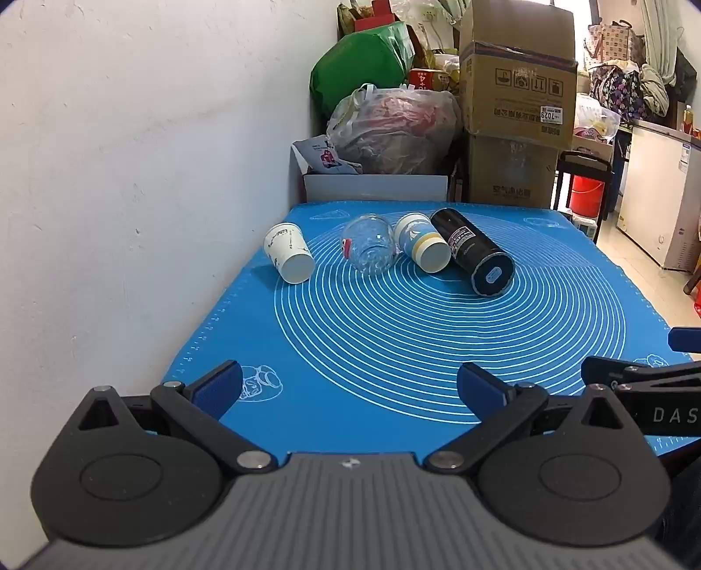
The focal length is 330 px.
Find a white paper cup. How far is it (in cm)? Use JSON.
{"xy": [289, 258], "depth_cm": 43.7}
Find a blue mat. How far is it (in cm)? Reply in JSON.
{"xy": [394, 351], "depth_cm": 34.1}
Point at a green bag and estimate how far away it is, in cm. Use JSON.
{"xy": [359, 62], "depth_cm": 74.6}
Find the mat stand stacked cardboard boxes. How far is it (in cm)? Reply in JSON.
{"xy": [517, 110], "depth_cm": 58.4}
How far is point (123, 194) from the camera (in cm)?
27.0
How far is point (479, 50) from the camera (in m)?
0.53
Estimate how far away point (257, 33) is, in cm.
48.5
